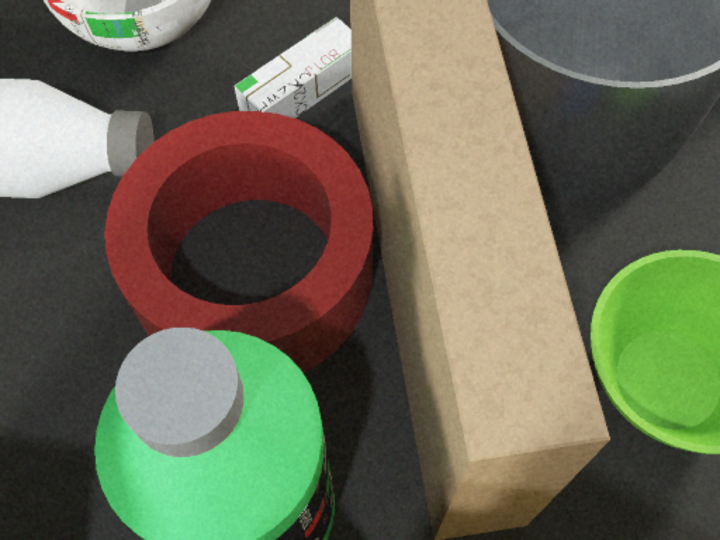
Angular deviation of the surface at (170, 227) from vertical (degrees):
0 degrees
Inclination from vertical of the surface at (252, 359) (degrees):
33 degrees
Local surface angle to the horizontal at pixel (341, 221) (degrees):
0 degrees
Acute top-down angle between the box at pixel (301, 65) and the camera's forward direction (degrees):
50 degrees
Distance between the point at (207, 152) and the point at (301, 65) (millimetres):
79 mm
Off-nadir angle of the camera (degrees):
26 degrees
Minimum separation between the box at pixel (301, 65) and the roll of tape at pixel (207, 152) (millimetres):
17 mm
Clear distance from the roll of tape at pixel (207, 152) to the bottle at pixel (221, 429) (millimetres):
19 mm
